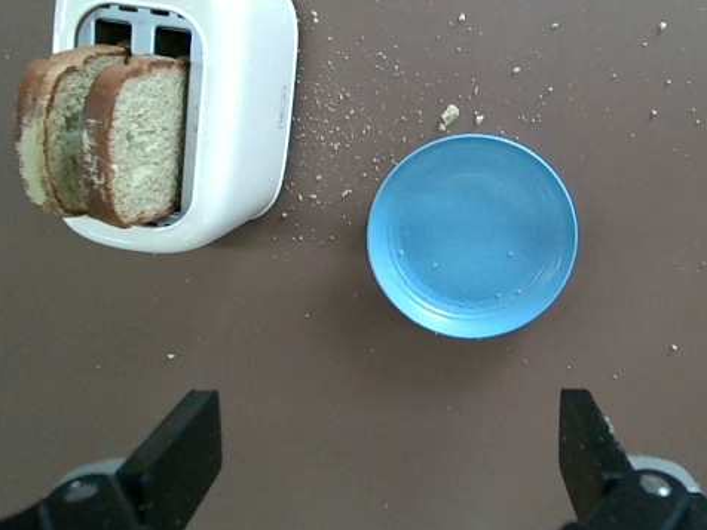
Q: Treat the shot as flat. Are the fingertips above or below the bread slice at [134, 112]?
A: below
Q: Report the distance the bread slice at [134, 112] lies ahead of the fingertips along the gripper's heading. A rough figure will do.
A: roughly 19 cm
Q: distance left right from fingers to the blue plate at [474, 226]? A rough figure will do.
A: 5 cm right
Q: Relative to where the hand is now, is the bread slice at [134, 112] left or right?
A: left
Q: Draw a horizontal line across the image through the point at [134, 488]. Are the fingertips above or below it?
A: above
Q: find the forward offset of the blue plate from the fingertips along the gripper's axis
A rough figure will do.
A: roughly 40 cm
